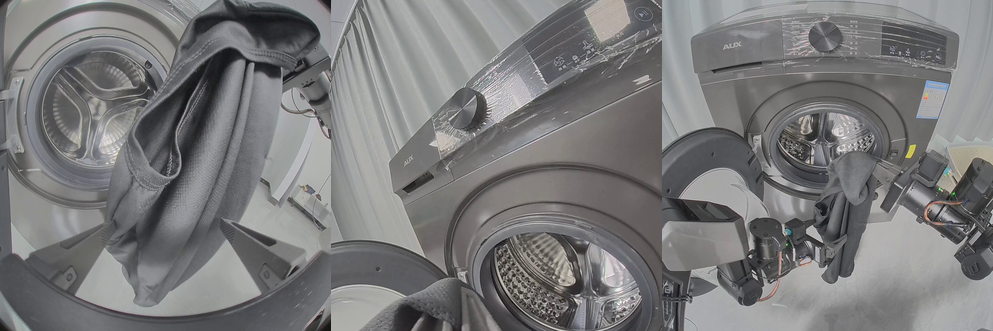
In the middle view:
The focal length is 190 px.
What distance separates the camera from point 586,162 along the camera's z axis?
200 millimetres

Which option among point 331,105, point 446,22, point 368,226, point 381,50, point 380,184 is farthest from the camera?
point 331,105

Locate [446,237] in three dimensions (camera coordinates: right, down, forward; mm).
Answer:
(-97, 144, 344)

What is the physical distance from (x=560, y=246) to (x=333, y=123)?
300.9 centimetres

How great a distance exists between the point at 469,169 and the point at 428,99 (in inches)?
34.85

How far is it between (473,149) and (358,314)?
1.223ft

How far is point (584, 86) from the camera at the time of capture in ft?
0.599

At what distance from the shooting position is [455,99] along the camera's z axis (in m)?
0.259

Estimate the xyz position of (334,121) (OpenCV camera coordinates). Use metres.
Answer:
(-2.176, -0.708, 1.933)

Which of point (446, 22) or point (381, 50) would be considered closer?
point (446, 22)

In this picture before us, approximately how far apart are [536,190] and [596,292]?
50.6 cm

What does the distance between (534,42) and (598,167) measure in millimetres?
155

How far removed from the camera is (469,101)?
24.3 cm

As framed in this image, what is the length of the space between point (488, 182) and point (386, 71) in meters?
1.380

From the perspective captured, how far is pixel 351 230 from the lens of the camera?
2255mm

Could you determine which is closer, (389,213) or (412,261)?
(412,261)

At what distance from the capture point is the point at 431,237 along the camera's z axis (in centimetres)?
37.5

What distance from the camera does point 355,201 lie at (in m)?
1.873

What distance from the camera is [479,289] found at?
32.2cm

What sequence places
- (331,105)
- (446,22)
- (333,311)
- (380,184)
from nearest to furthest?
(333,311) → (446,22) → (380,184) → (331,105)

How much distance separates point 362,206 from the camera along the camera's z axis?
1.759m

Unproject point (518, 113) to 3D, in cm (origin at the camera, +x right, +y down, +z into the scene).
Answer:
(2.7, -6.1, 22.1)

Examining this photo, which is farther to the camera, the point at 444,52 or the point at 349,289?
the point at 444,52
